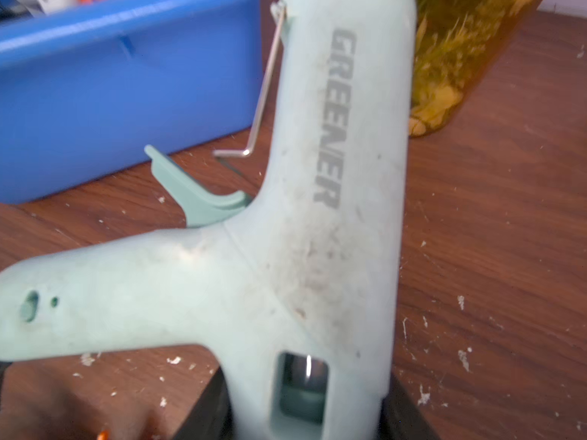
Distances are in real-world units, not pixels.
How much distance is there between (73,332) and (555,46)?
1.558 ft

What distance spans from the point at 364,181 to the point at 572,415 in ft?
0.725

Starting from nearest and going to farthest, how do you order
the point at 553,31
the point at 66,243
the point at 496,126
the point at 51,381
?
the point at 51,381, the point at 66,243, the point at 496,126, the point at 553,31

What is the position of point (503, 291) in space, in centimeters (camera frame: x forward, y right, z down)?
(18.9, 15.7, 5.0)

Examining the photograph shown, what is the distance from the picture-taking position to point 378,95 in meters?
0.074

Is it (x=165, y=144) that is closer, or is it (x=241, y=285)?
(x=241, y=285)

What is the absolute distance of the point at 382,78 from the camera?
0.075 meters

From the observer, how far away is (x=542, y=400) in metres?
0.163

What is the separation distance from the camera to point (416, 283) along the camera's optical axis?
0.638 ft

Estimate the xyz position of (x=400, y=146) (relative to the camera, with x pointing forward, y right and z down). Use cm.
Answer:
(7.5, 3.2, -2.0)

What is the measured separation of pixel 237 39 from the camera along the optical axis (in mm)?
166

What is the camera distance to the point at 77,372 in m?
0.182

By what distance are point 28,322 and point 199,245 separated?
7.6cm

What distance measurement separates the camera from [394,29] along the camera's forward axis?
7.8 centimetres

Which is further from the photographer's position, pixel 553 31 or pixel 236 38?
pixel 553 31

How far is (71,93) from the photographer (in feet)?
0.511

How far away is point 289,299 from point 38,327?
0.324 feet

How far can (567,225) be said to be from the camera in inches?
8.11

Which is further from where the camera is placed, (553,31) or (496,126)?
(553,31)

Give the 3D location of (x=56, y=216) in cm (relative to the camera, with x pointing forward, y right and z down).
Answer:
(23.3, -21.8, -0.3)

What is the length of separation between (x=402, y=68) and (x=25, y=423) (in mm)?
293

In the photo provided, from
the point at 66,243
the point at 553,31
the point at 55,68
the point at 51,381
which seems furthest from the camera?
the point at 553,31
